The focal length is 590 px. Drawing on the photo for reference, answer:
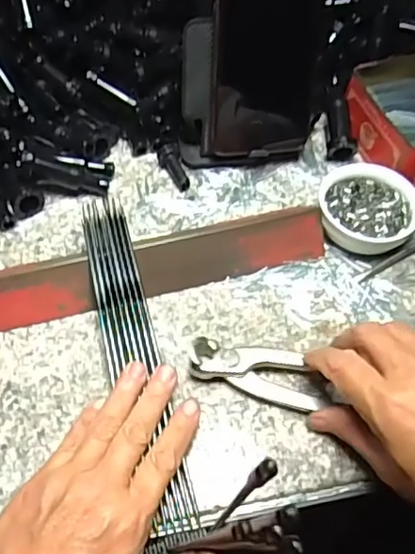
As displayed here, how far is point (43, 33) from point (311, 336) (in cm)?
31.5

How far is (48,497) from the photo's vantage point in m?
0.293

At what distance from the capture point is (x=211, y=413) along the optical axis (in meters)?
0.362

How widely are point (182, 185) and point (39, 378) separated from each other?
18.8 centimetres

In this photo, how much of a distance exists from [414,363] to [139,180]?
25.9cm

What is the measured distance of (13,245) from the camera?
0.427 metres

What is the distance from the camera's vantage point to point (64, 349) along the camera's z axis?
379 mm

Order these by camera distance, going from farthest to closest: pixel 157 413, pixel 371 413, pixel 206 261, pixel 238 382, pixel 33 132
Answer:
pixel 33 132, pixel 206 261, pixel 238 382, pixel 157 413, pixel 371 413

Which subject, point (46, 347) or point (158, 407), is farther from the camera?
point (46, 347)

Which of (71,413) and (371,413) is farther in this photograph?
(71,413)

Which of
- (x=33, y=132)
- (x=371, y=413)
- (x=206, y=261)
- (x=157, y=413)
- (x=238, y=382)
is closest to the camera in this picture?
(x=371, y=413)

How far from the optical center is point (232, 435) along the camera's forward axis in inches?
13.97

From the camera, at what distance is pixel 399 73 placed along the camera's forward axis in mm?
515

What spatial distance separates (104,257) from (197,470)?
149mm

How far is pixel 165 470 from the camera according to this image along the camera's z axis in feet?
1.033

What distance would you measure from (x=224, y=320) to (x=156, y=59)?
22.5cm

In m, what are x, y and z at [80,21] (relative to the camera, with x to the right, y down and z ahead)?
(-0.103, -0.204, 0.491)

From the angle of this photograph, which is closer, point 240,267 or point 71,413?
point 71,413

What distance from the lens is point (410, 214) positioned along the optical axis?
441mm

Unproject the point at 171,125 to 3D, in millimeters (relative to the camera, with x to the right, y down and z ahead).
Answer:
(-29, -119, 481)

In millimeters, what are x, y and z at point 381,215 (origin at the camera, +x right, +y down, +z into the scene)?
(129, -44, 451)

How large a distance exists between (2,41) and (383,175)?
1.027 ft

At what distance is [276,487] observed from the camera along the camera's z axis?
13.27 inches
